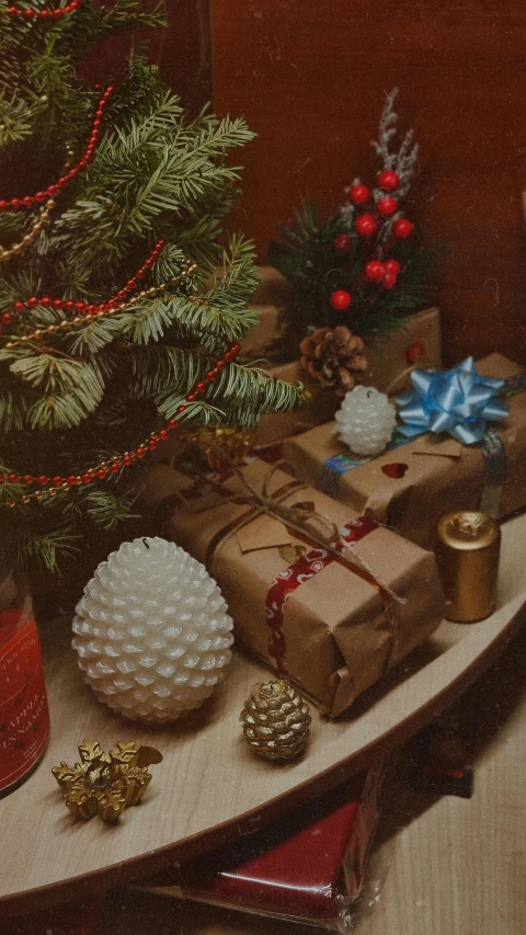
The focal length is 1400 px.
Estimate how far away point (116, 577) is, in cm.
74.1
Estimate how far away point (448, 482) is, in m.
0.887
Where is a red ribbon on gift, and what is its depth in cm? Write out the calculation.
Location: (295, 582)
Edges: (269, 654), (358, 516)
Span in the image = √((358 − 269)² + (654 − 516)²) = 164 px
Physical span ≈ 9.2 cm
Distance from the camera = focal length × physical span / span in the image = 1400 × 9.2 / 164 = 78.5 cm
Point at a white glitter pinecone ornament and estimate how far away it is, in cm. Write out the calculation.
Location: (151, 631)
Edges: (147, 539), (158, 721)
Span in the image = √((158 − 147)² + (721 − 539)²) = 182 px
Physical span ≈ 9.7 cm
Distance from the camera = focal length × physical span / span in the image = 1400 × 9.7 / 182 = 74.6 cm
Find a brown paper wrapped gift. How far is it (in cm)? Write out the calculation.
Location: (323, 602)
Edges: (150, 477), (409, 650)
Span in the image = √((409 − 150)² + (650 − 477)²) = 311 px
Physical span ≈ 17.5 cm
Distance from the camera = focal length × physical span / span in the image = 1400 × 17.5 / 311 = 78.8 cm
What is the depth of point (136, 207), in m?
0.698
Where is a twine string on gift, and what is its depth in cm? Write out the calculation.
Location: (305, 563)
Edges: (197, 476), (397, 634)
Span in the image = √((397 − 197)² + (634 − 476)²) = 255 px
Physical span ≈ 14.7 cm
Distance from the camera = focal length × physical span / span in the image = 1400 × 14.7 / 255 = 80.7 cm
